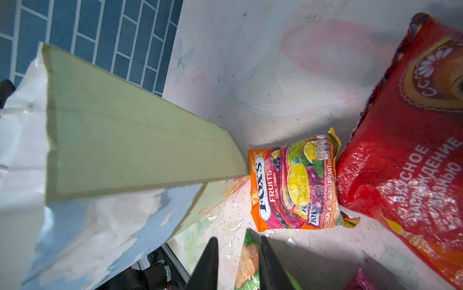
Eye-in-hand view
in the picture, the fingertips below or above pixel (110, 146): below
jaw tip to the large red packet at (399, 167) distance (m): 0.157
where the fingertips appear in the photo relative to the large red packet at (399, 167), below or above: below
